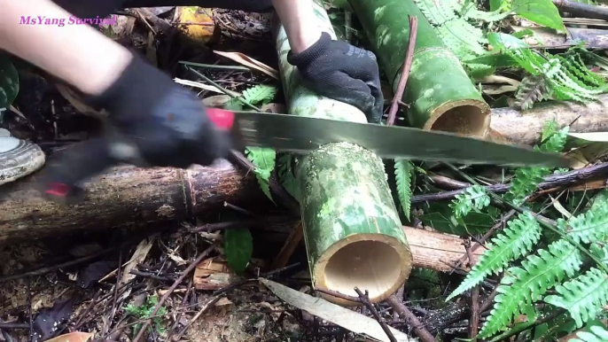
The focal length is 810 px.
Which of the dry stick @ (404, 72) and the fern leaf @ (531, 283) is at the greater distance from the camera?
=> The dry stick
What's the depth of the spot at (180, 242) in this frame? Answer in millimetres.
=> Approximately 986 mm
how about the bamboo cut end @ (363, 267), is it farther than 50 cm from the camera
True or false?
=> True
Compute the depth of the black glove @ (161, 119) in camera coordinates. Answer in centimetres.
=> Approximately 76.3 cm
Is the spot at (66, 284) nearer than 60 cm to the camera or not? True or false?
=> False
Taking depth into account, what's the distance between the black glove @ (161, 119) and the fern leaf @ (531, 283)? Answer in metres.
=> Approximately 0.394 m
